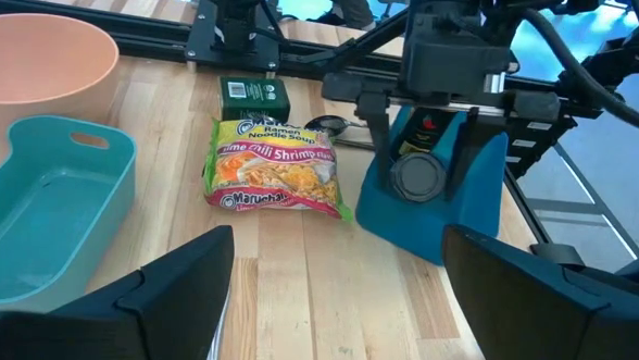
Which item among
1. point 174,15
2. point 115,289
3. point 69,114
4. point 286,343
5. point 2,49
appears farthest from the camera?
point 174,15

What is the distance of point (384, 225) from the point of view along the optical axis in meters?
0.345

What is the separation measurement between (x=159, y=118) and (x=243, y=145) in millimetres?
128

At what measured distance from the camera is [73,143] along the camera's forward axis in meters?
0.308

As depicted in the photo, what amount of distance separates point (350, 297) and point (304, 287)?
0.042 metres

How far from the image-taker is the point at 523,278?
74 mm

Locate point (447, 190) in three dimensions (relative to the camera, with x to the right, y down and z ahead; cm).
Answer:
(11.2, 1.0, 31.0)

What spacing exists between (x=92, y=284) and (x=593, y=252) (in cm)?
195.5

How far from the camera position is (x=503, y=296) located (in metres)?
0.080

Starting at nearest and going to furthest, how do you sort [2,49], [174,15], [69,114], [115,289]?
[115,289], [69,114], [2,49], [174,15]

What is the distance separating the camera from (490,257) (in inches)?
3.32

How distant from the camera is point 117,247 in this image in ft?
0.961

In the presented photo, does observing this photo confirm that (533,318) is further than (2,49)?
No

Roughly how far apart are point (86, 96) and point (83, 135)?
0.036 meters

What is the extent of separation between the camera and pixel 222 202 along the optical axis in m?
0.325

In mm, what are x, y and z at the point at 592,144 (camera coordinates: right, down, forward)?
(1694, -223, 2195)

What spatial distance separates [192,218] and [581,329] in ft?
1.031

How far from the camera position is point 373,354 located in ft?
0.936

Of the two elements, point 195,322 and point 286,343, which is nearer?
point 195,322

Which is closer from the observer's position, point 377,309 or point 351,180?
point 377,309

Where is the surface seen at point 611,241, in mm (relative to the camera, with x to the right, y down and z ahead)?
(1371, 291, 1666)

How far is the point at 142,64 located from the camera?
464 mm

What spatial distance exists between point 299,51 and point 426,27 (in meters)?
0.325
